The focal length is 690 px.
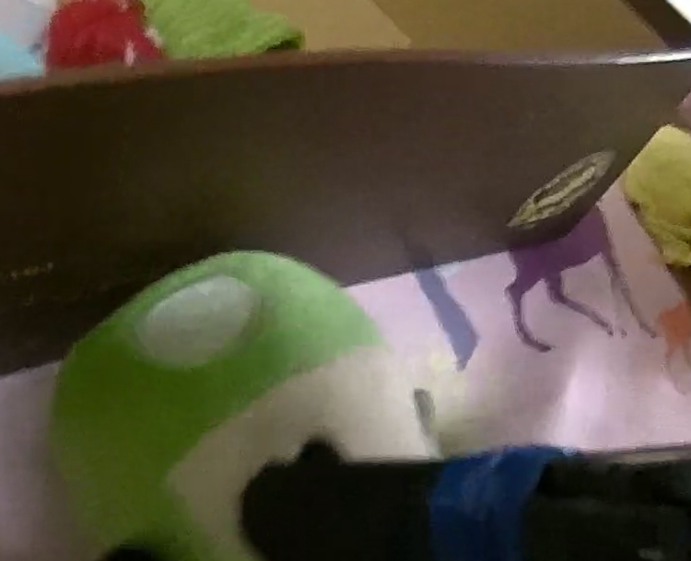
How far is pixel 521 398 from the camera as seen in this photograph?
235 mm

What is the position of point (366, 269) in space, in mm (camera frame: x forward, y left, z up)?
(225, -7, 4)

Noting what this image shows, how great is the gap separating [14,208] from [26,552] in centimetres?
9.2

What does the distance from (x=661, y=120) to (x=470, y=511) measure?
19.2 cm

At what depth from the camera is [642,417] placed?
0.840 ft

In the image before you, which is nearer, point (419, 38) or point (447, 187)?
point (447, 187)

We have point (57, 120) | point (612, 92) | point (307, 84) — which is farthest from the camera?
point (612, 92)

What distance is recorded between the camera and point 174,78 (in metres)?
0.098

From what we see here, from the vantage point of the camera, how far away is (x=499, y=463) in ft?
0.325

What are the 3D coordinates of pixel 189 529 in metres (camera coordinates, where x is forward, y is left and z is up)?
(0.126, 0.031, -0.048)

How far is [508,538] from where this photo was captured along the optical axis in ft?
0.298

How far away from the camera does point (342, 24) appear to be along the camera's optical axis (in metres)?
0.342

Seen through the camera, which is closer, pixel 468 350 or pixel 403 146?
pixel 403 146

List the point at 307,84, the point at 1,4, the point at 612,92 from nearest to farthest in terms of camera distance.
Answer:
1. the point at 307,84
2. the point at 612,92
3. the point at 1,4

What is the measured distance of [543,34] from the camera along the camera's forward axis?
0.283 meters

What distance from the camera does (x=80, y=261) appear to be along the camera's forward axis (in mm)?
133

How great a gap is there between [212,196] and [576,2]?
0.675ft

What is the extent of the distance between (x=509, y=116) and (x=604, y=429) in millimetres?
137

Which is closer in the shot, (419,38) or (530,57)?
(530,57)

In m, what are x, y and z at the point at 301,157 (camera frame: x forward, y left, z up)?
(0.138, 0.009, 0.025)

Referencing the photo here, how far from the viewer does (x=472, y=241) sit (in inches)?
9.67

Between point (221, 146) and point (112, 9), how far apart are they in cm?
13.8

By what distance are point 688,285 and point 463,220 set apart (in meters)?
0.171
